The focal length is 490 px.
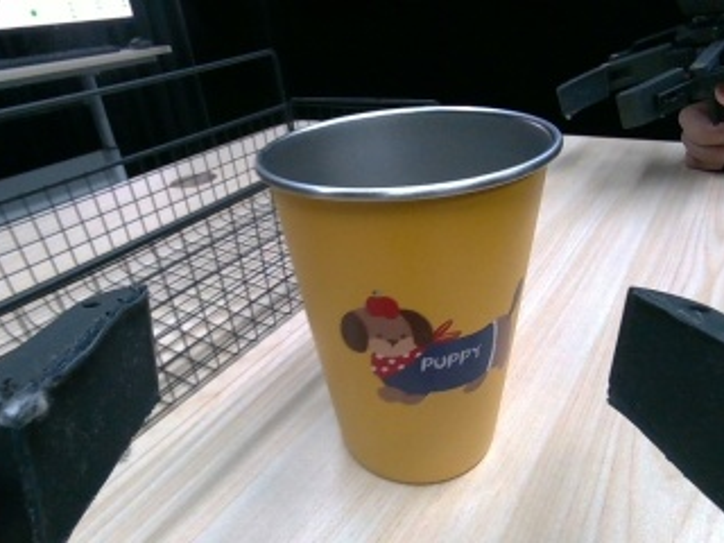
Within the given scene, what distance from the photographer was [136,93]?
7.540 feet

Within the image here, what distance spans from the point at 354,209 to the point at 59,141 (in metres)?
2.367

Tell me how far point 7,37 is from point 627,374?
2159 mm

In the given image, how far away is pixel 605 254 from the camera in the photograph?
11.80 inches

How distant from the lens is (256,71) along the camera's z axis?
5.180ft

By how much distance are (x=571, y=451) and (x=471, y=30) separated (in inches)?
50.19

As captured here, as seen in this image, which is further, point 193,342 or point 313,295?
point 193,342

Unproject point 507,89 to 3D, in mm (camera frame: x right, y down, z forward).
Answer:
(360, -452, 1232)

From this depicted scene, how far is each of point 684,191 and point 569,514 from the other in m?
0.304

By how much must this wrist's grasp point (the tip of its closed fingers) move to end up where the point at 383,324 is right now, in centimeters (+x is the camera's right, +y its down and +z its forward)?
(0.1, 0.7, 1.7)

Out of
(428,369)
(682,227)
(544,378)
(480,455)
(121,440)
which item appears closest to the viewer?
(121,440)

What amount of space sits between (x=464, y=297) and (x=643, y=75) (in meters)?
0.362

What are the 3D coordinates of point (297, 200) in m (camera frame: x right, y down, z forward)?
(-0.016, -0.018, 0.121)

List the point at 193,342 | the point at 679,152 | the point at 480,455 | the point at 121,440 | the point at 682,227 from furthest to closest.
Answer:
1. the point at 679,152
2. the point at 682,227
3. the point at 193,342
4. the point at 480,455
5. the point at 121,440

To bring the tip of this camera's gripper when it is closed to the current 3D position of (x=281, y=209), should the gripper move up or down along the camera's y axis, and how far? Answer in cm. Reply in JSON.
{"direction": "up", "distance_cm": 2.4}

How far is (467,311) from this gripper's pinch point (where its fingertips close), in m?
0.028

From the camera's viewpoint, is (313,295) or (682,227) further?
(682,227)

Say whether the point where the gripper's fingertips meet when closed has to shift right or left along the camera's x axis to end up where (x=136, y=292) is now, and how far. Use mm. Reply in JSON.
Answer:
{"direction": "left", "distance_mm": 42}

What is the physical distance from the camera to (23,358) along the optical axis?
0.204 ft

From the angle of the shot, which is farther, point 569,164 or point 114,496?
point 569,164

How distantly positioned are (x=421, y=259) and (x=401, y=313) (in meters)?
0.018

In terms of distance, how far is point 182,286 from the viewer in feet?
1.018

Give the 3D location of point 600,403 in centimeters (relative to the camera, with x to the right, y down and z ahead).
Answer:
(9.4, 5.2, 19.8)

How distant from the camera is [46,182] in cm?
184.6

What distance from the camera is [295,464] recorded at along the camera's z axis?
0.184 metres

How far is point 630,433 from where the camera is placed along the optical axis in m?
0.184

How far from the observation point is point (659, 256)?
0.954 ft
